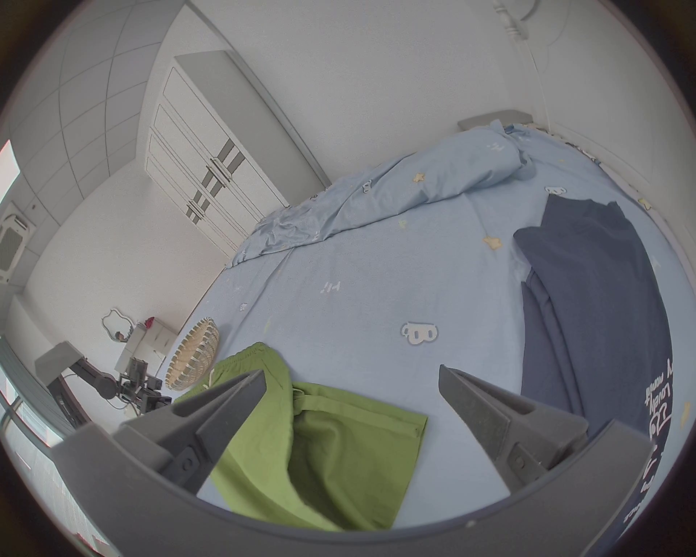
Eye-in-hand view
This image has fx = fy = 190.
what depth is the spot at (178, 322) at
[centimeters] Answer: around 235.1 centimeters
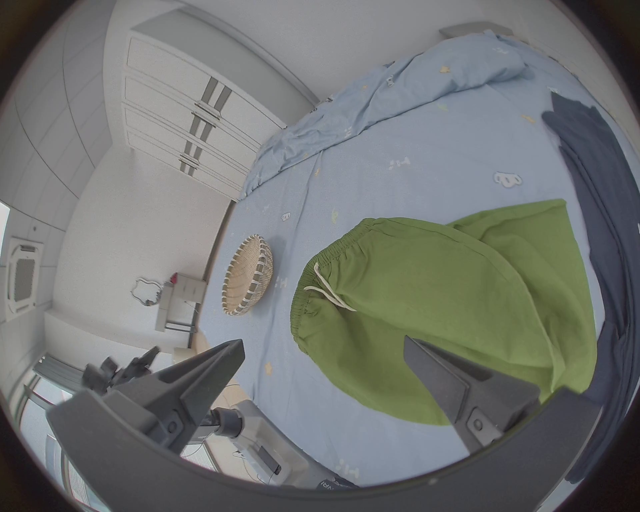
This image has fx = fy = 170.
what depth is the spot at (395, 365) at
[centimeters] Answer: around 21.4 centimeters
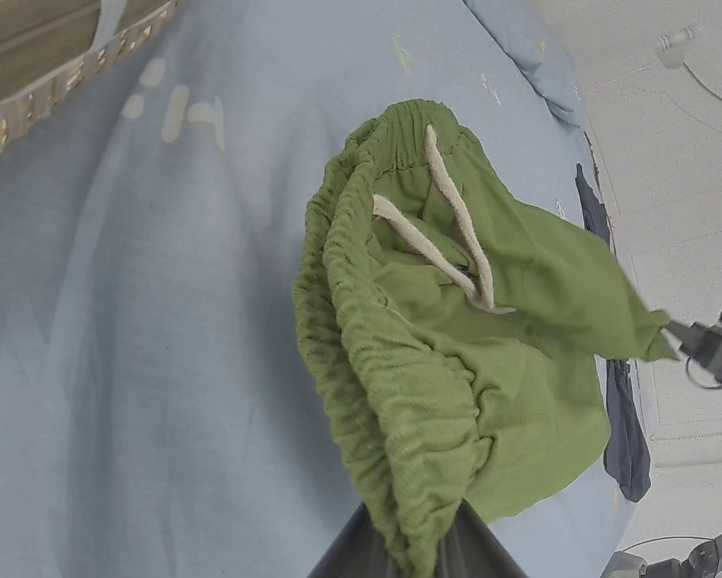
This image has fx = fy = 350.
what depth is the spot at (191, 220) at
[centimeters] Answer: around 12.9 centimeters
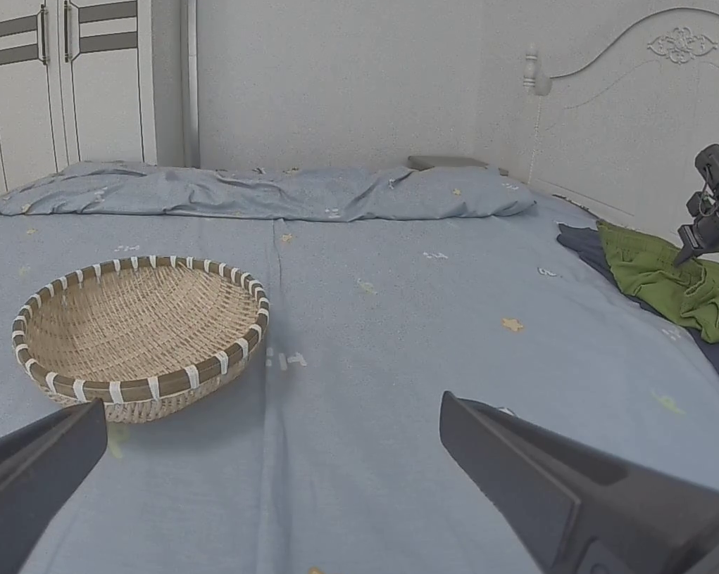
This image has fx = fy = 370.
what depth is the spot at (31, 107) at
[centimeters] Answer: around 93.3 centimeters
